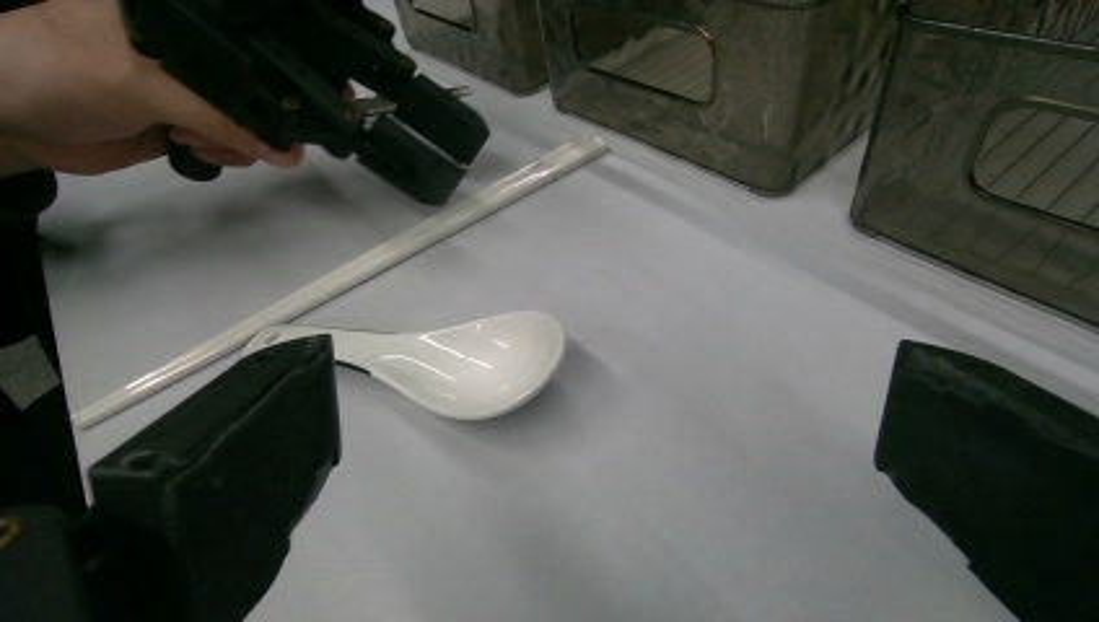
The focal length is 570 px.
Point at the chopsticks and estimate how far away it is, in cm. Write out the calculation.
Location: (390, 260)
Edge pixels: (73, 422), (601, 139)
Span in pixels = √((601 - 73)² + (422 - 139)²) = 599 px
Physical span ≈ 25.5 cm
Depth = focal length × physical span / span in pixels = 570 × 25.5 / 599 = 24.3 cm
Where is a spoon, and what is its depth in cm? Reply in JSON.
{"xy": [480, 356], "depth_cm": 18.4}
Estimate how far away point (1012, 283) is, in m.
0.178
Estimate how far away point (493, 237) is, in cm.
24.8
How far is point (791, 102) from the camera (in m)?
0.205
